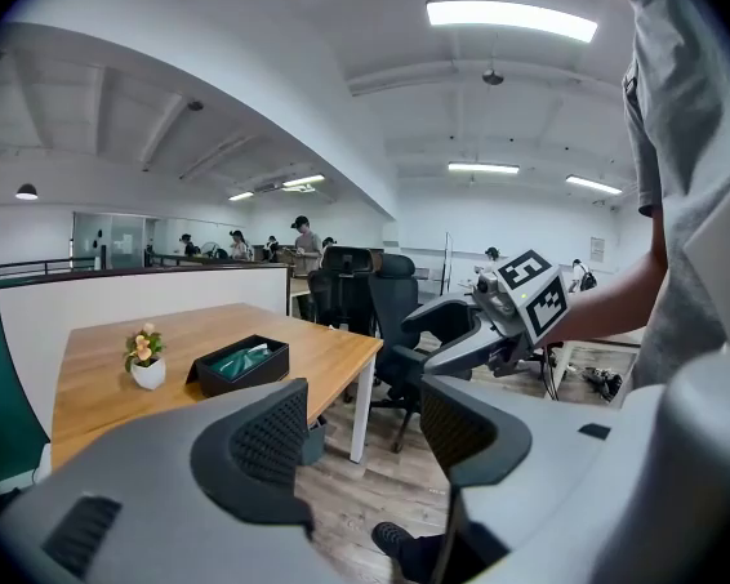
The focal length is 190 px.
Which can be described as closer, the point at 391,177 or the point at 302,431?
the point at 302,431

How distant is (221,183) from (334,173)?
558.0cm

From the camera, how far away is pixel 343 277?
1262 millimetres

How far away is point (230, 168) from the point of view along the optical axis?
420.6 cm

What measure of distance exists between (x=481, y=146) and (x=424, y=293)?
3299 mm

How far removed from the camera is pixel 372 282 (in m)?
1.179

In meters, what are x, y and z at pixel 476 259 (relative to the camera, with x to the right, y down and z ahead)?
(2.514, -0.705, 3.994)

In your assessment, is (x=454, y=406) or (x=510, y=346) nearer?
(x=454, y=406)

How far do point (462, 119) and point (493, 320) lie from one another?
3.660m

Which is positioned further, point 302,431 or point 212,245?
point 212,245

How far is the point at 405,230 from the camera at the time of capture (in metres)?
4.486

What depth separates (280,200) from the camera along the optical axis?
17.999 ft

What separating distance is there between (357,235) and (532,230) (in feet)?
13.903

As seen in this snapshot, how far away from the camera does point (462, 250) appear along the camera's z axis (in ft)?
13.329

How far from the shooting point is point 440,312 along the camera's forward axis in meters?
0.264

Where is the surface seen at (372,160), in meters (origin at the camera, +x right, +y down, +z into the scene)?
(0.126, -2.241, 2.897)

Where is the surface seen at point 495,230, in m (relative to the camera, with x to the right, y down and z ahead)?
(2.927, -1.350, 3.735)

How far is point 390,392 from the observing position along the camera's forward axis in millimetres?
1030

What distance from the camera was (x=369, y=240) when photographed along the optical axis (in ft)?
16.283

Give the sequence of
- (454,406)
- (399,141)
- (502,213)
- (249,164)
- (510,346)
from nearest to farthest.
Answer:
1. (454,406)
2. (510,346)
3. (399,141)
4. (502,213)
5. (249,164)

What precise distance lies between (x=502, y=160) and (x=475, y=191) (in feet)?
3.023

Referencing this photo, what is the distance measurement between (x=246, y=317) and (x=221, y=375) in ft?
2.290

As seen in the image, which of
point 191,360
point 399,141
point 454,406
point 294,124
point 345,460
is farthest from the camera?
point 399,141
